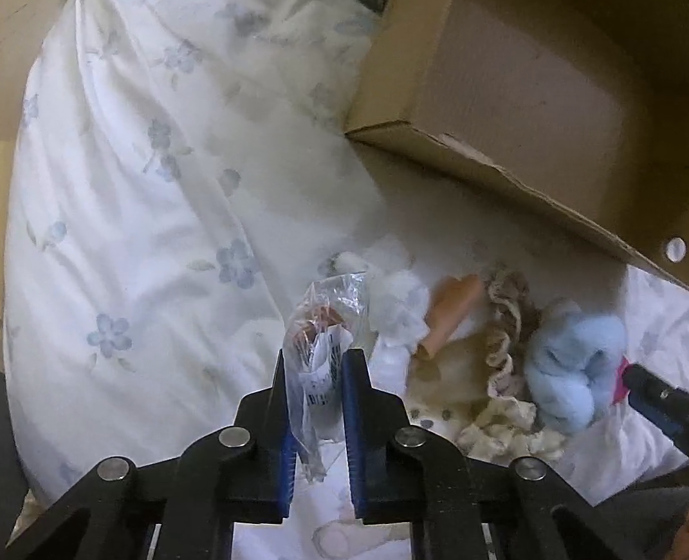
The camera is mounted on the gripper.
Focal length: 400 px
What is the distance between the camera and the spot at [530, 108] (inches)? 9.1 inches.
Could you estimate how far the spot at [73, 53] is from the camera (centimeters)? 16.5 centimeters.
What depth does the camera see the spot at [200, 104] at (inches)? 7.2 inches.
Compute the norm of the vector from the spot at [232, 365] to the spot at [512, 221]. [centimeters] 19.1 centimeters.
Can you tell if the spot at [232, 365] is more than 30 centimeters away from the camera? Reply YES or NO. NO.
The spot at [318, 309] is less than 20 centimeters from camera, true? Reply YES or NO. YES.
